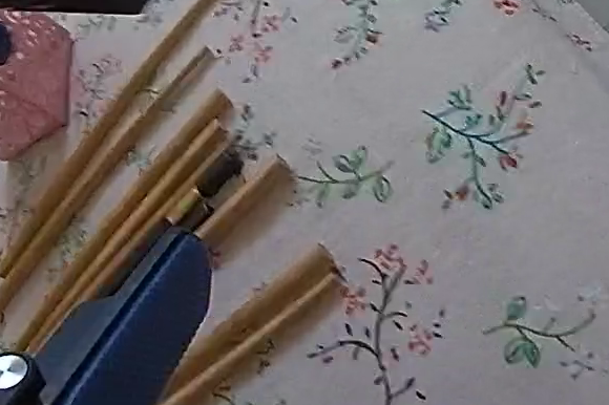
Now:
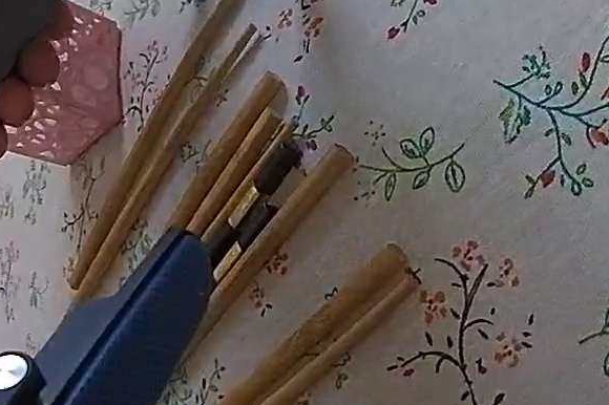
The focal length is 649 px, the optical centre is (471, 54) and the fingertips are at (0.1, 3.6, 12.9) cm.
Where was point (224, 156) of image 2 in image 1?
[167, 162]
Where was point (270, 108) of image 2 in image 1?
[217, 121]
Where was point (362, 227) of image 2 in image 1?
[294, 229]
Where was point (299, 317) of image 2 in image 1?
[229, 307]
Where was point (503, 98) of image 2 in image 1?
[429, 125]
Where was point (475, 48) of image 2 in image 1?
[408, 82]
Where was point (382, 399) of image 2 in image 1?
[301, 384]
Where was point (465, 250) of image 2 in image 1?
[386, 252]
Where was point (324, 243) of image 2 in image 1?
[257, 243]
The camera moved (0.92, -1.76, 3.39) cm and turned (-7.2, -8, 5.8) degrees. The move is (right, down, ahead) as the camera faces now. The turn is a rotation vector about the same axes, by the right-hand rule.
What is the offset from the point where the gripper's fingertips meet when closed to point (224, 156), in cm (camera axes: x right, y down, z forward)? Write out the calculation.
In image 1: (167, 162)
Lens distortion: too large to triangulate
Depth by eye ≈ 25.1 cm
Right of the camera ≈ -10.2 cm
Down from the camera ≈ 4.2 cm
Offset = (right, down, depth) - fingertips = (-10.2, 4.2, 25.1) - (0.1, 3.6, 12.9) = (-10.3, 0.6, 12.2) cm
Is that point where the fingertips would close? no
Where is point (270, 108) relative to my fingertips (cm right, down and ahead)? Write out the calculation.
In image 1: (217, 121)
Lens distortion: too large to triangulate
Depth by eye ≈ 24.4 cm
Right of the camera ≈ -7.9 cm
Down from the camera ≈ 2.1 cm
Offset = (right, down, depth) - fingertips = (-7.9, 2.1, 24.4) - (0.1, 3.6, 12.9) = (-8.0, -1.5, 11.5) cm
Is that point where the fingertips would close? no
